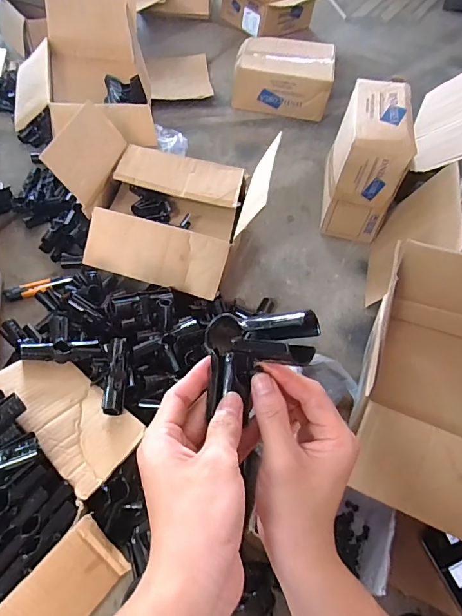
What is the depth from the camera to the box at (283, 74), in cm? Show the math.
Edges: (233, 79), (334, 79)
Real size across the view ≈ 37.0 cm
Apparent size = 334 - 233 = 101 px
Focal length ≈ 410 px
Distance from the camera = focal length × real size / apparent size = 410 × 37.0 / 101 = 150.2 cm
